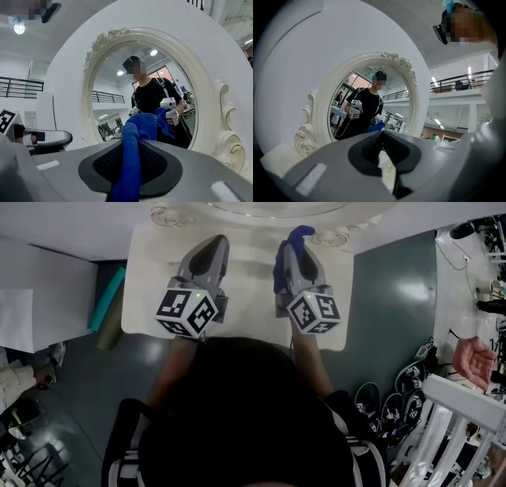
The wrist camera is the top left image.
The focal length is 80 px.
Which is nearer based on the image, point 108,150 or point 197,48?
point 108,150

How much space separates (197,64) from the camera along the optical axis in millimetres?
139

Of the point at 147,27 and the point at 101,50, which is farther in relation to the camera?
the point at 101,50

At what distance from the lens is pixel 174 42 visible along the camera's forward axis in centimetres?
16.2

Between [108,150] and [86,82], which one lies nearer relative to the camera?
[108,150]

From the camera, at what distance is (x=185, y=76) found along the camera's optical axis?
0.18m

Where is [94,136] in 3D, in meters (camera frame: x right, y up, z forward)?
(-0.164, -0.176, 0.362)

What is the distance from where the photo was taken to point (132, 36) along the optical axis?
0.24 metres

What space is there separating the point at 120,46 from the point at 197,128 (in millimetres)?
427

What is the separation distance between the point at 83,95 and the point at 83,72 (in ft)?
0.41

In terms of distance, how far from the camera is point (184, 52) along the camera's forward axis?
0.498ft

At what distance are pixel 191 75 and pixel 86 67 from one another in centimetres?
45.0

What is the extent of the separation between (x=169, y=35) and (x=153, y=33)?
5.2 centimetres

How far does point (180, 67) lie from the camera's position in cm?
18.8

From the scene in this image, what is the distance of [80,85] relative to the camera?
15.32 inches

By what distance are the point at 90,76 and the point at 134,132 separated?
39.2 cm

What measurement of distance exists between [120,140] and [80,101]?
368 millimetres

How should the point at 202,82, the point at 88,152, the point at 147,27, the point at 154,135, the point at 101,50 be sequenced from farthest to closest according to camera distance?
1. the point at 101,50
2. the point at 147,27
3. the point at 202,82
4. the point at 154,135
5. the point at 88,152

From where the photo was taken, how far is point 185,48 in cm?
14.9

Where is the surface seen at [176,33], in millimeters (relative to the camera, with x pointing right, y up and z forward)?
(148, 208, 165)

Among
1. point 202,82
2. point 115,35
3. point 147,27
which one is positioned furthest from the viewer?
point 115,35

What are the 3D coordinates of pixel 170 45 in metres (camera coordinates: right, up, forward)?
(0.122, 0.155, 0.170)

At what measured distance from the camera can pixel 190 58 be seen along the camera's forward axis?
0.479ft
